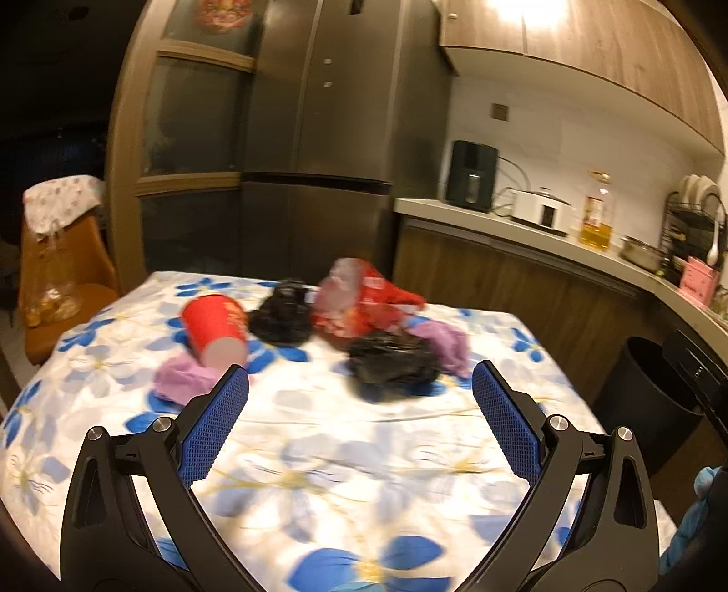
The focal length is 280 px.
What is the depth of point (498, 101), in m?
1.046
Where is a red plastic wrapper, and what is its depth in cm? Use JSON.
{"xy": [355, 303], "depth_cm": 31.8}
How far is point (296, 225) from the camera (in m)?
1.005
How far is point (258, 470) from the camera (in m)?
0.167
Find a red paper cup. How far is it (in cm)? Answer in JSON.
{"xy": [216, 321], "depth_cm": 25.5}
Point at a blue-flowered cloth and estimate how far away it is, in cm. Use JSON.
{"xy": [327, 488], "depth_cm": 16.5}
